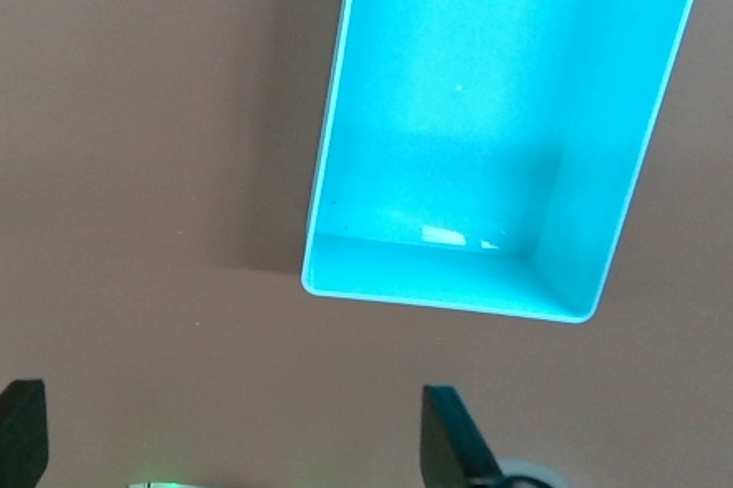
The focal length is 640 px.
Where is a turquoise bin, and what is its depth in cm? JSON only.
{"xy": [515, 14], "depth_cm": 54.3}
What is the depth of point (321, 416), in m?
0.656
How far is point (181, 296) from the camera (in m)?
0.613
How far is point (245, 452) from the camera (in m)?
0.667
